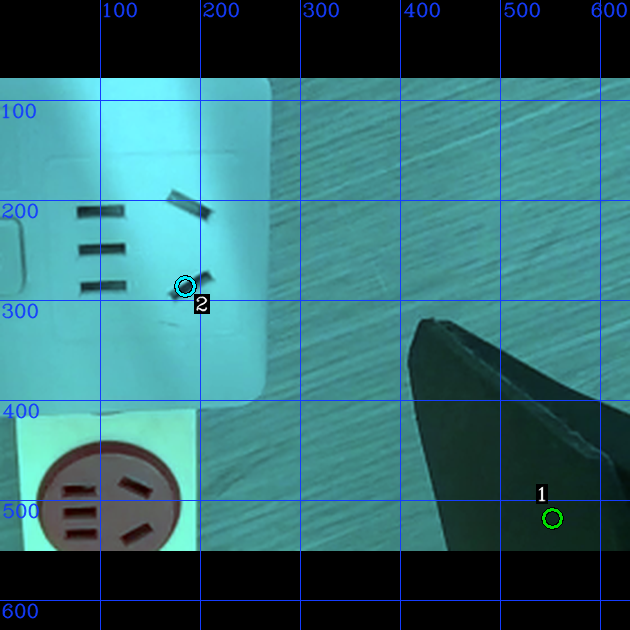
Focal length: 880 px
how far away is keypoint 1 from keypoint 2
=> Around 2.7in
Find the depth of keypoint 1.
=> Around 4.0in
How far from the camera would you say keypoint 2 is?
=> Around 5.6in
